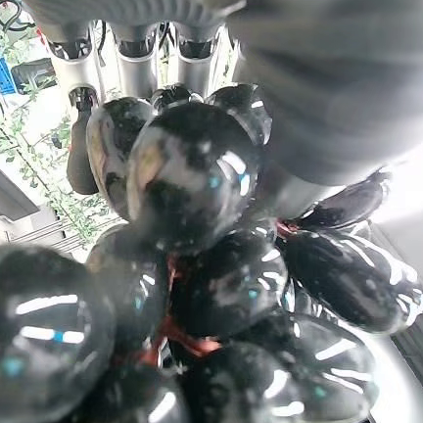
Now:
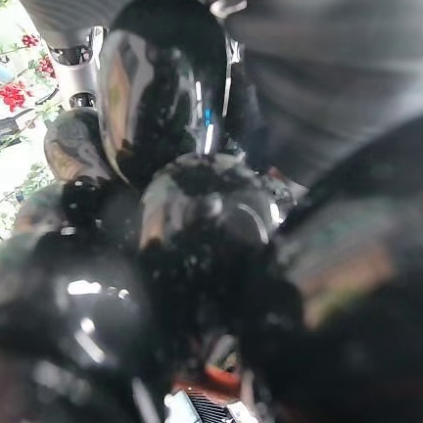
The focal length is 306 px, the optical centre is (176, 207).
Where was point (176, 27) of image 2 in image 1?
moved
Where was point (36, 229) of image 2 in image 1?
moved
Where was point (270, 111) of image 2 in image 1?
on the gripper
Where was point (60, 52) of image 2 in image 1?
on the gripper
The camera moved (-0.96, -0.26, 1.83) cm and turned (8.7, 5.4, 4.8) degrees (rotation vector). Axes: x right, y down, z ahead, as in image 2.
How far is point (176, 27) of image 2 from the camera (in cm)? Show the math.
Match in image 1: it moved, so can't triangulate
Estimated depth ≈ 6.5 cm
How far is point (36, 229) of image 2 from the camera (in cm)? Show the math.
Match in image 1: it moved, so can't triangulate
Estimated depth ≈ 6.9 cm
